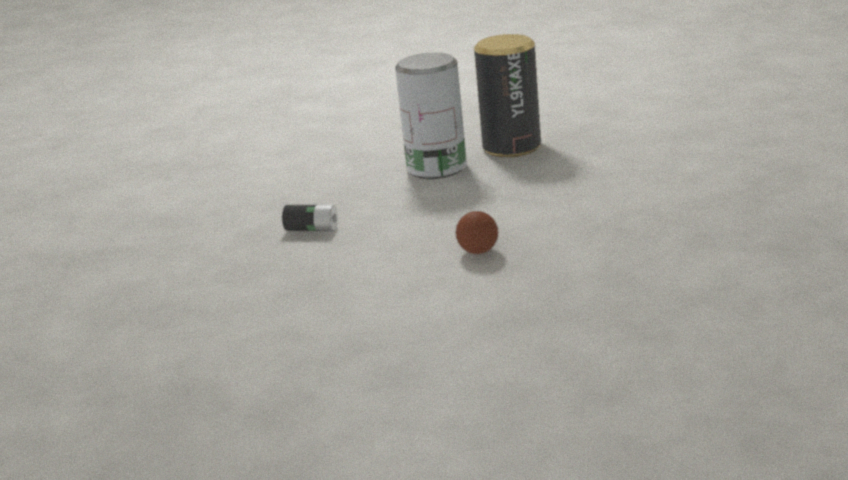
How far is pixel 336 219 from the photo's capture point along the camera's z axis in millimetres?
1207

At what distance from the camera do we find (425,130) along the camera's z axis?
127.6 centimetres

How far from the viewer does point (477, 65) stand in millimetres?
1311

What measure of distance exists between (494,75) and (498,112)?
0.041 m

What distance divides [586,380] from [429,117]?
17.37 inches

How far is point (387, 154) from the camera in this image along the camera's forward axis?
138.5 cm

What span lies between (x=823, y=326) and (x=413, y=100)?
19.60 inches

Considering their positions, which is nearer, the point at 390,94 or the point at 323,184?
the point at 323,184

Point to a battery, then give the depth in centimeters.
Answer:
(309, 217), 119.6 centimeters

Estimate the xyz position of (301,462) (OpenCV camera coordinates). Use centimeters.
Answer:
(-8.5, 15.5, 85.3)

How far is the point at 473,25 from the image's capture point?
184.6 cm

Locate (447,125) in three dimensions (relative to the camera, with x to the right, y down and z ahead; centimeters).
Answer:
(2.4, -11.9, 127.8)

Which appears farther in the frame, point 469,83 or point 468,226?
point 469,83

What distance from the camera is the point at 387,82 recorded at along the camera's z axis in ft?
5.349

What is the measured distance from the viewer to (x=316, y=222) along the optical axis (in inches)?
47.06

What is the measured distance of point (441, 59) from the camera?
4.185ft

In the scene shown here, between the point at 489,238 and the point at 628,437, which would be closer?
the point at 628,437

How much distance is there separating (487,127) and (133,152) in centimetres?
44.4
